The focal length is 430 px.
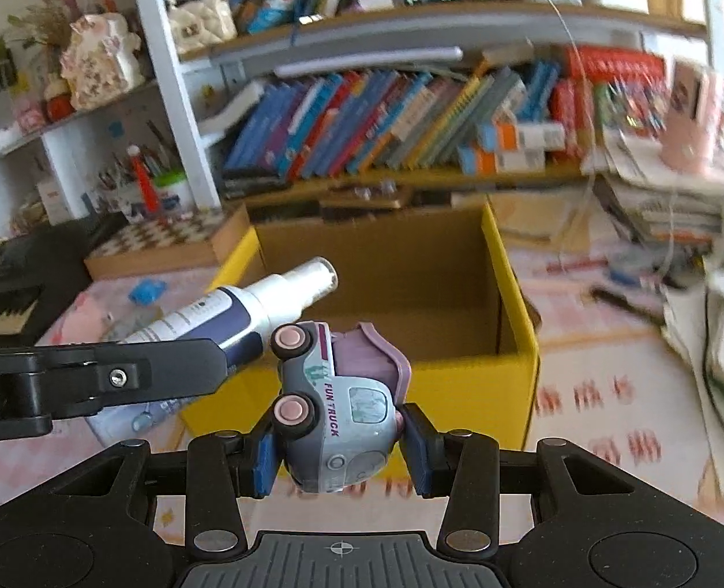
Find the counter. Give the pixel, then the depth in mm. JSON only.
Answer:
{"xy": [601, 408], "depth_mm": 311}

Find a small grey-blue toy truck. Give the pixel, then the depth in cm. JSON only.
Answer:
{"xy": [336, 403], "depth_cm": 11.8}

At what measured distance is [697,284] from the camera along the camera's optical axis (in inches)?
15.69

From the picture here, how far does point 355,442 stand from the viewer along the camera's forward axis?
0.114 metres

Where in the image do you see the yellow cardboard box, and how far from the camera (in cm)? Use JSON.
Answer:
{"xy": [388, 316], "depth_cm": 46.3}

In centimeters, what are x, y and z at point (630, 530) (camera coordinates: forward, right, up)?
(5.0, 4.2, -3.6)

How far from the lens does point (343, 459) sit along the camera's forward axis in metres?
0.114

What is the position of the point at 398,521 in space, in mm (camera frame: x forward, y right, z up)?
(267, 26, -156)

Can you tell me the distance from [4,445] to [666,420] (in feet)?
2.270

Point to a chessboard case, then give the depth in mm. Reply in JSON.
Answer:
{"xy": [168, 240], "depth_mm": 647}

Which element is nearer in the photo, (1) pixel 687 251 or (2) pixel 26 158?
(1) pixel 687 251

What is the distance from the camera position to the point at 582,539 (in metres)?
0.050

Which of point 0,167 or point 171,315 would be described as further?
point 0,167

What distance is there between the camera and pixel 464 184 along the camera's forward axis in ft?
2.297

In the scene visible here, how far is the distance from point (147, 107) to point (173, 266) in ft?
1.876

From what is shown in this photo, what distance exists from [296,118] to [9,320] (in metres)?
0.660

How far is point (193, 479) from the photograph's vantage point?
72 millimetres

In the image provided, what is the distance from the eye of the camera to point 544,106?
0.660m

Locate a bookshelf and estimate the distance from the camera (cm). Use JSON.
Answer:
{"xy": [400, 131], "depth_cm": 72.6}

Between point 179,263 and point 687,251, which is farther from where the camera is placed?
point 179,263

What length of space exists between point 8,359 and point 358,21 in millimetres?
684

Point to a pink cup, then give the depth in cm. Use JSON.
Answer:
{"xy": [691, 113], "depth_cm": 42.5}

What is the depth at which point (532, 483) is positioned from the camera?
8.0 cm
